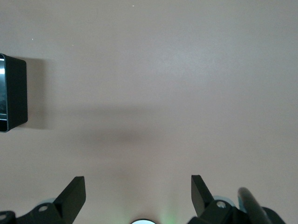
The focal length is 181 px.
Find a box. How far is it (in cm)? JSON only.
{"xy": [14, 94], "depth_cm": 55.6}
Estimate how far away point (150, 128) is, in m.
0.650
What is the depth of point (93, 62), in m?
0.617
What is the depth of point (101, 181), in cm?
69.1
